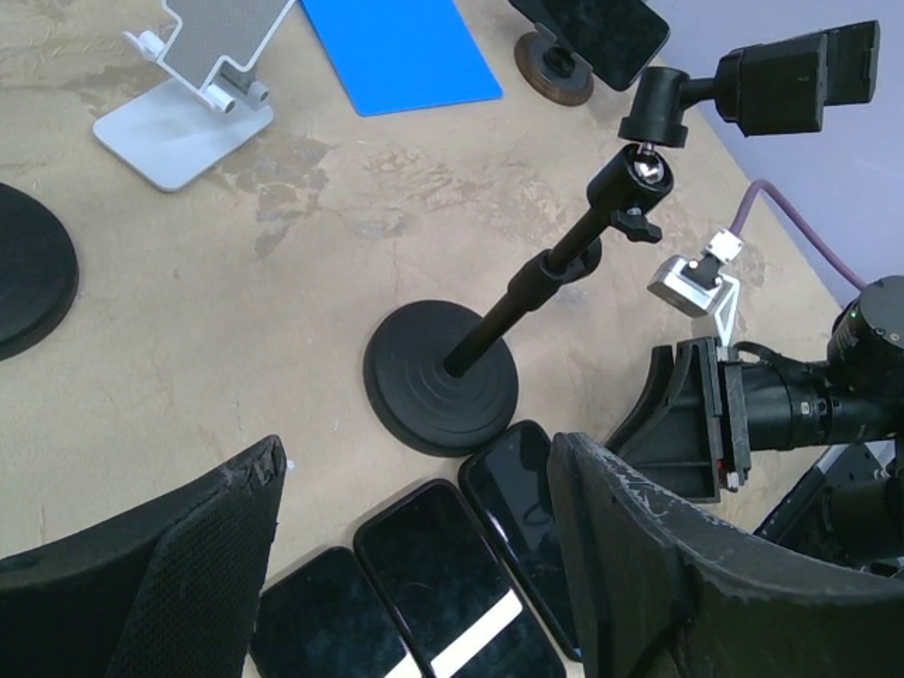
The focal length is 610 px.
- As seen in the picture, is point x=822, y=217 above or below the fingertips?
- In the picture, point x=822, y=217 is above the fingertips.
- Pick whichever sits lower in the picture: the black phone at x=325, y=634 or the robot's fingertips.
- In the picture, the black phone at x=325, y=634 appears lower than the robot's fingertips.
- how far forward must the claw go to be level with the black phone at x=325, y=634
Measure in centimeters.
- Approximately 2.2 cm.
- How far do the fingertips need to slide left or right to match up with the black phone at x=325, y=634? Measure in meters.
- Close to 0.065 m left.
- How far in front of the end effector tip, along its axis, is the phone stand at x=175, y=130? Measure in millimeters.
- 299 mm or so.
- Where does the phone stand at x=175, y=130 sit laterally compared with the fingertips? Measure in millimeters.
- From here, 184 mm left.
